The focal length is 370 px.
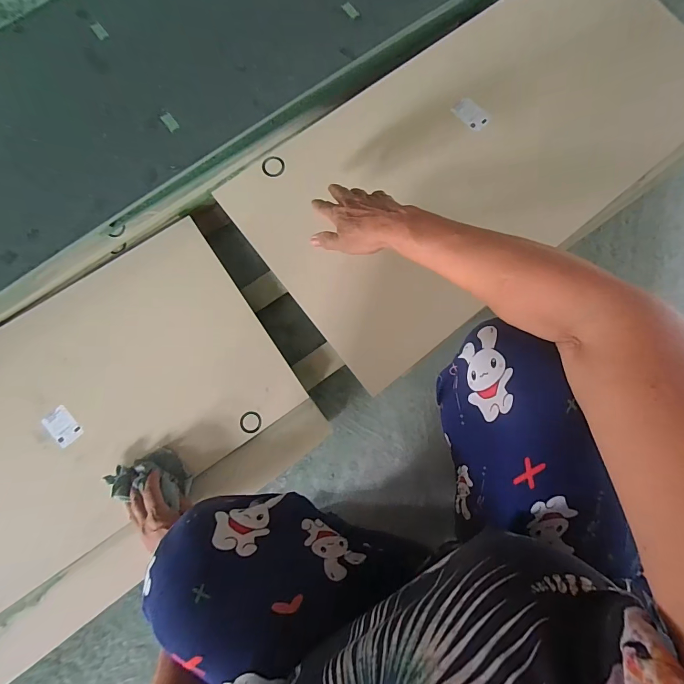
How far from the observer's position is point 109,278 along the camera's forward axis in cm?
64.5

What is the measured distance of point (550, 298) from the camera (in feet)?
0.834

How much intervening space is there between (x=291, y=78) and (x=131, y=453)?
0.647 meters

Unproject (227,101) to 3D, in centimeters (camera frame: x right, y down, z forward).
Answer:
(-17.8, -38.3, 58.0)

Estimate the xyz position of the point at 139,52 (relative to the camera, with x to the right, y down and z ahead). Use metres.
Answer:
(-0.315, -0.458, 0.584)

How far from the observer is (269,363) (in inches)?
23.86

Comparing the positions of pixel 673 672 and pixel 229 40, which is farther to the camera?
pixel 229 40

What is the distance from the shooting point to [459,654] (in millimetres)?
209

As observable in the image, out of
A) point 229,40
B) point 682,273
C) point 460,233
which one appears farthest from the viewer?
point 682,273

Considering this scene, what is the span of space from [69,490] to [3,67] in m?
0.649

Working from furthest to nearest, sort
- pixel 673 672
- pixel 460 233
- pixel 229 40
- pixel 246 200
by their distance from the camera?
pixel 229 40, pixel 246 200, pixel 460 233, pixel 673 672

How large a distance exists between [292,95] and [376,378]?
476 mm

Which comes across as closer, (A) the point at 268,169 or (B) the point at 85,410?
(A) the point at 268,169

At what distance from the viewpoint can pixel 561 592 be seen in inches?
8.48

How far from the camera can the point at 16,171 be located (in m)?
0.621

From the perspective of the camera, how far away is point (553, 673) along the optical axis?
17.4 cm

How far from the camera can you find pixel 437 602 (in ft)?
0.800

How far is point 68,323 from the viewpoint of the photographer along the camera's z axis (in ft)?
2.029

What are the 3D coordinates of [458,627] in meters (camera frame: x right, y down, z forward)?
(0.071, 0.169, 0.221)

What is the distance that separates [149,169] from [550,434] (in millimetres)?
641

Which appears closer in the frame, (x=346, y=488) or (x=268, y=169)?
(x=268, y=169)

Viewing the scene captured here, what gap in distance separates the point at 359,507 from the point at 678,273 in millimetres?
746

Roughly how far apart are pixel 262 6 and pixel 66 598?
95.8cm
